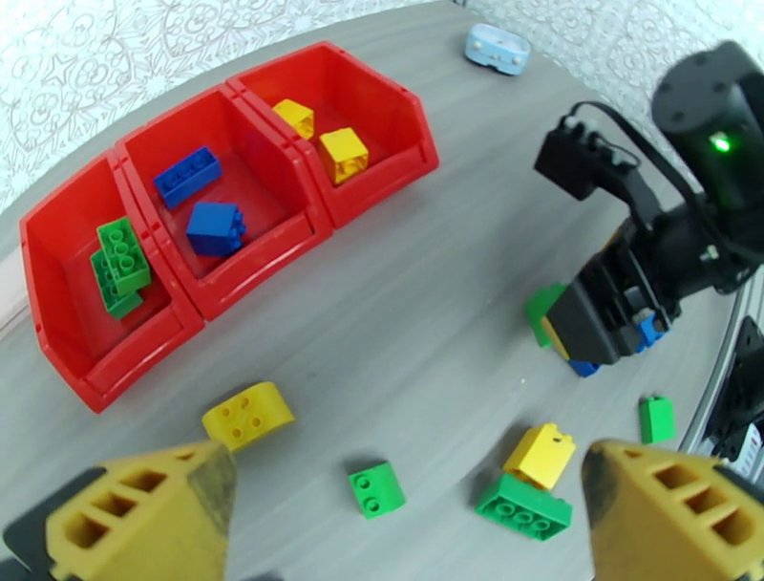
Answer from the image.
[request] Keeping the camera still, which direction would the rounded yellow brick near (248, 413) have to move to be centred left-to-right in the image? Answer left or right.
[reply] Right
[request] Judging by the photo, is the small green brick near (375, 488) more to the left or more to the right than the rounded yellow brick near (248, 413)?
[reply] Right
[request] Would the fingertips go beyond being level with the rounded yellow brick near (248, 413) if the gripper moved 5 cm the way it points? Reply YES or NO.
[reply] NO
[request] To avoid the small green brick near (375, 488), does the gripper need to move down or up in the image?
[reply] Up
